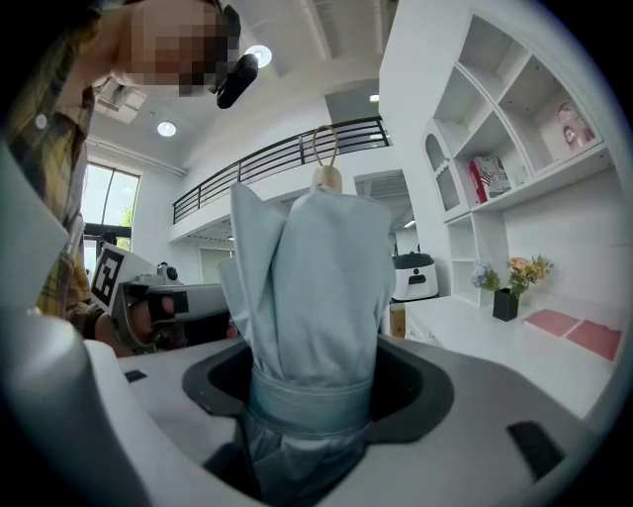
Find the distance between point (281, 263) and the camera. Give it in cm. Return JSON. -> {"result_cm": 8}
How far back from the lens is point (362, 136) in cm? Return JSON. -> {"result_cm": 225}
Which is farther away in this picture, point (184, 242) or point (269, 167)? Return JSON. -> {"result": "point (184, 242)"}
